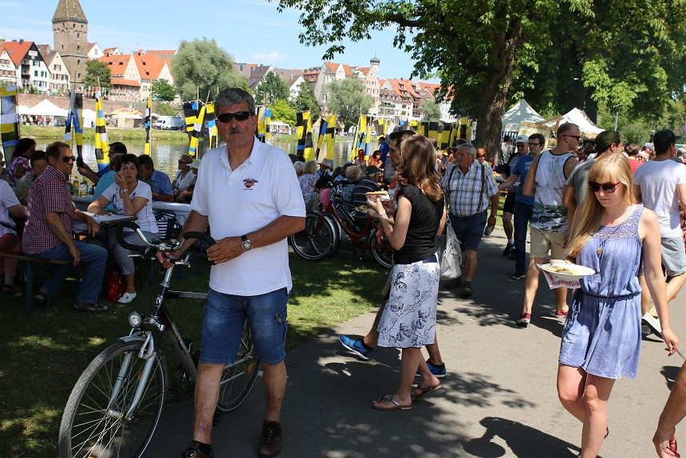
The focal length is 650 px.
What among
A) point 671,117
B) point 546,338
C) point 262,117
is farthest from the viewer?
point 671,117

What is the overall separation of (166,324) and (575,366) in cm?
219

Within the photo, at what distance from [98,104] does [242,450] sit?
11.3m

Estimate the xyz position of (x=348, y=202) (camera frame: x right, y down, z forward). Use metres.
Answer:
(0.09, -0.41, 10.07)

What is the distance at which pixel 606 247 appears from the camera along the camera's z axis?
136 inches

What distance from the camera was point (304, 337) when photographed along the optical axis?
5.85m

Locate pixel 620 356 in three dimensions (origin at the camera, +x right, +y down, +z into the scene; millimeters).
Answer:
(1425, 654, 3341)

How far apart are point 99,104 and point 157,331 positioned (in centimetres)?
1155

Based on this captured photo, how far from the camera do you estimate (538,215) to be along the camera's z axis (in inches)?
273

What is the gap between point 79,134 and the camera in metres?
13.2

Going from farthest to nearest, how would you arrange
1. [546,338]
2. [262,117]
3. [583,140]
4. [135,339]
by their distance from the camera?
[583,140], [262,117], [546,338], [135,339]

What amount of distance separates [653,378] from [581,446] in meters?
2.15

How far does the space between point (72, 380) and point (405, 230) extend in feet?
8.50

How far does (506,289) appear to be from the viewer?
8341 millimetres

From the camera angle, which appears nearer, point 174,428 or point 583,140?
point 174,428

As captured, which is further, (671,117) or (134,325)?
(671,117)

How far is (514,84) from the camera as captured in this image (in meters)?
31.0

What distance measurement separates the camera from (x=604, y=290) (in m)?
3.42

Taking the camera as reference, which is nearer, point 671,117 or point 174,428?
point 174,428

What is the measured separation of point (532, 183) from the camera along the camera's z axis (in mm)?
7057

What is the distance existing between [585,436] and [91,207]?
5.69m

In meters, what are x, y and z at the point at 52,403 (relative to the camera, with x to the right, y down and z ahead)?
(-1.90, 1.14, 4.23)

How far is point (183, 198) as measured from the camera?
10673 millimetres
